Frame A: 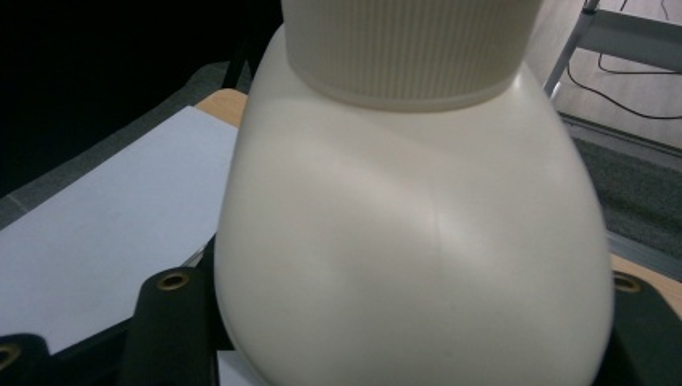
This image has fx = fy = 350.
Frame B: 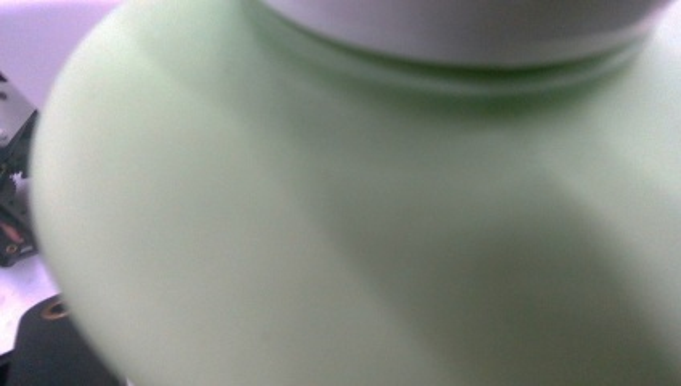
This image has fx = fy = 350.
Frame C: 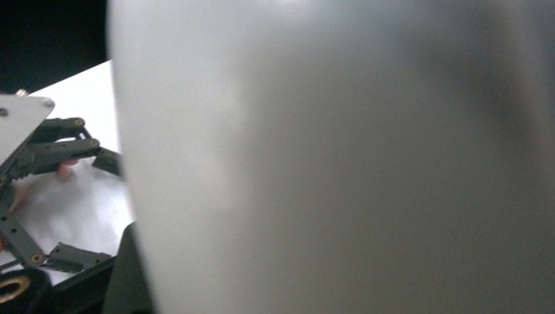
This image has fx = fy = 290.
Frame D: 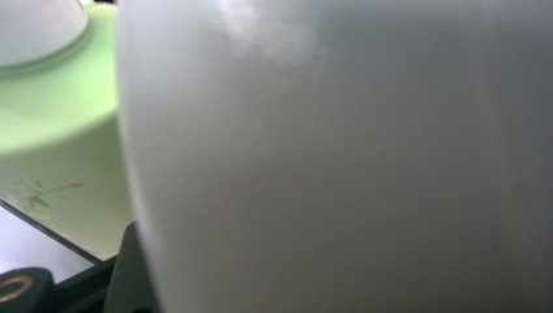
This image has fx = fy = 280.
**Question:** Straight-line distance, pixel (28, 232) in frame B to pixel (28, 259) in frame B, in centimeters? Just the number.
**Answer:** 2.6

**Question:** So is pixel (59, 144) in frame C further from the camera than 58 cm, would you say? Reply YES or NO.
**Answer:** NO

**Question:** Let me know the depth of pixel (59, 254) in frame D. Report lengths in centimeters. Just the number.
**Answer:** 23.6

